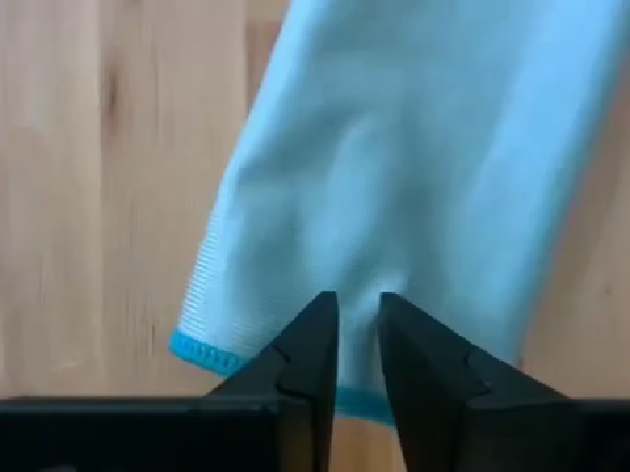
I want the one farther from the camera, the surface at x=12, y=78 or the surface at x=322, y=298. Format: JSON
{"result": "surface at x=12, y=78"}

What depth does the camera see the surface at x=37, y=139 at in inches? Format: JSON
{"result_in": 4.9}

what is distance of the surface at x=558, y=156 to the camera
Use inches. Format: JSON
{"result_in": 4.7}

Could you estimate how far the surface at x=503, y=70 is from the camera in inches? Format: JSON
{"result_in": 5.0}

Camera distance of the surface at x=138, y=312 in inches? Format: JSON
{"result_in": 5.0}

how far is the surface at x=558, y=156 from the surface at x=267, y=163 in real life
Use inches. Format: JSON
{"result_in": 3.3}

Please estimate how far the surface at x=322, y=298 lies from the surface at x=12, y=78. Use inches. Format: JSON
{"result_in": 4.3}

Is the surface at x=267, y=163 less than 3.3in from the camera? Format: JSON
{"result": false}

